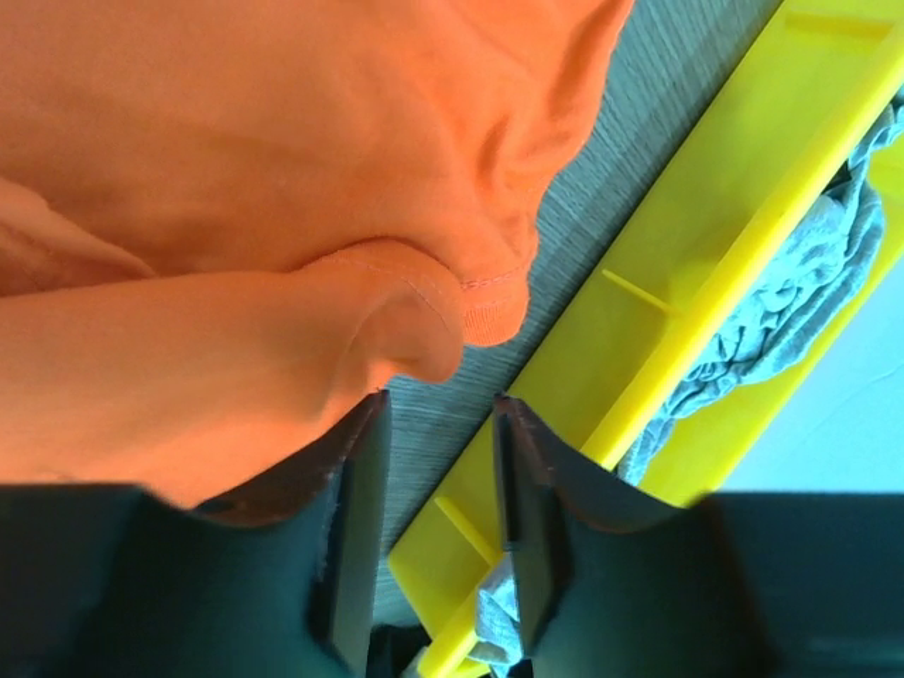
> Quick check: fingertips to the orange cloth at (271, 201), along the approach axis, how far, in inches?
1.1 inches.
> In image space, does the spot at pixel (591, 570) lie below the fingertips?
Yes.
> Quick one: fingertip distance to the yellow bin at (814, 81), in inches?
7.5 inches.
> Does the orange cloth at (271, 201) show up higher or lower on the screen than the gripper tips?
Higher.
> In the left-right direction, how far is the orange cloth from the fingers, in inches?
1.6 inches to the left.
